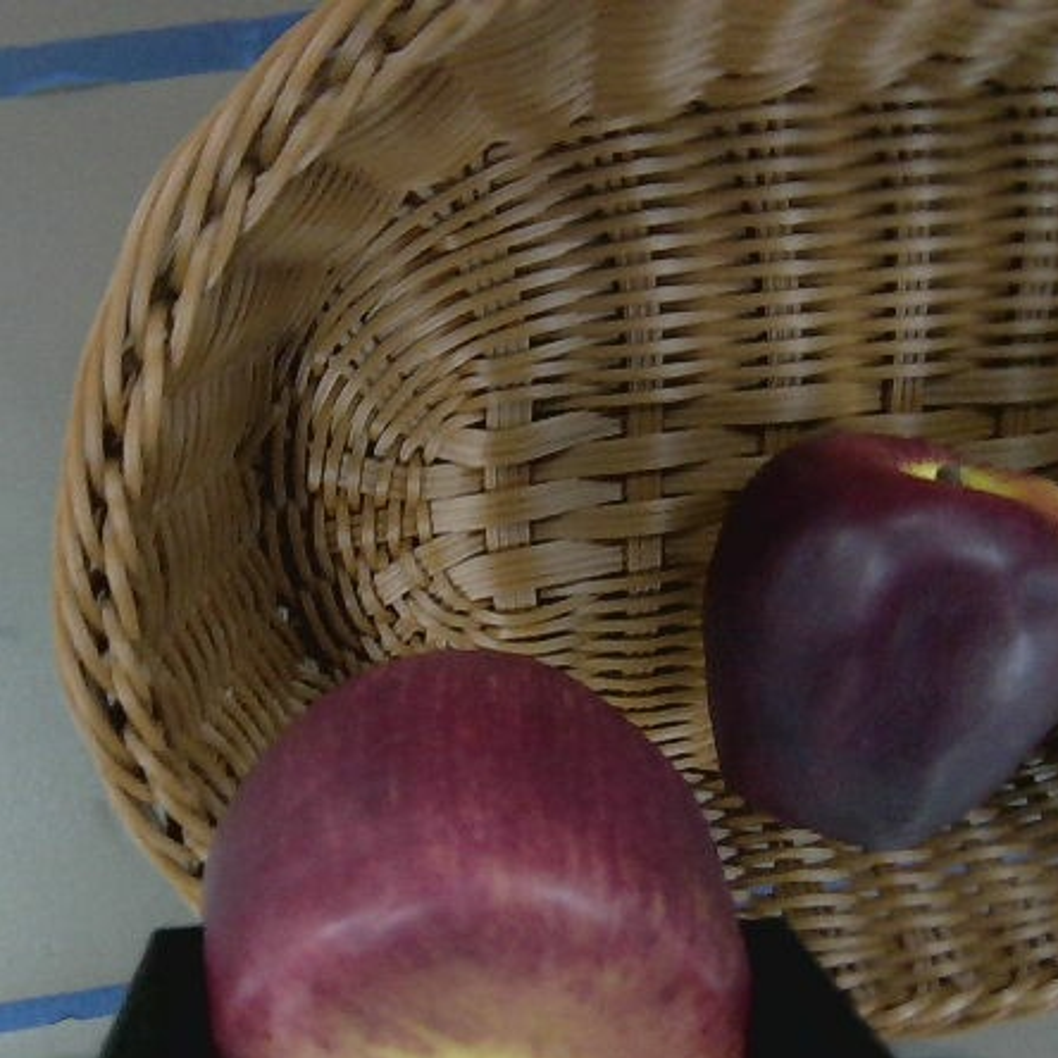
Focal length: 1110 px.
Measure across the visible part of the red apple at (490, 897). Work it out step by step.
Real size: about 6.5 cm
Edges: (206, 897), (727, 897)
Apparent size = 727 - 206 = 521 px
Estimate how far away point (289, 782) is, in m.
0.14
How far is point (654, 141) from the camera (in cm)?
24.8
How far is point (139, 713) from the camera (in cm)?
20.9
